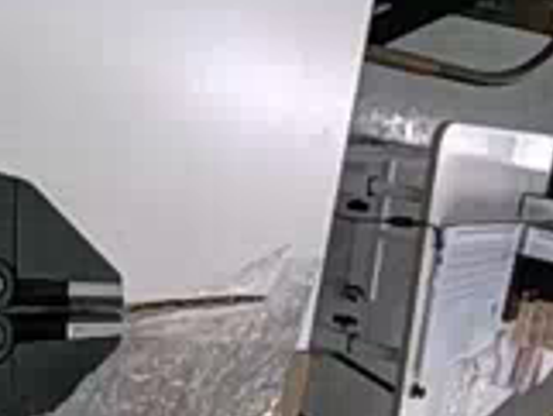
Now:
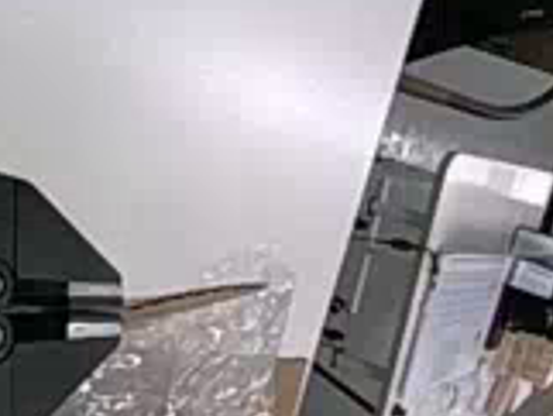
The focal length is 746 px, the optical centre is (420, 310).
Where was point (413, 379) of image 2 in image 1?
[430, 357]
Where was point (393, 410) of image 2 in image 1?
[412, 390]
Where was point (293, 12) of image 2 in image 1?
out of view
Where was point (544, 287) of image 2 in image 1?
out of view
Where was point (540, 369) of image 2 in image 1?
out of view
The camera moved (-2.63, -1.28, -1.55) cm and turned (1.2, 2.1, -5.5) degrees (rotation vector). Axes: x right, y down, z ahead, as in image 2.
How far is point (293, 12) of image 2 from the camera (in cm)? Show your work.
Same point in image 1: out of view, so can't triangulate
Estimated depth ~ 44.4 cm
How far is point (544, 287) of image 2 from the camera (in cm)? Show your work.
Same point in image 1: out of view, so can't triangulate
Estimated depth ~ 148.1 cm
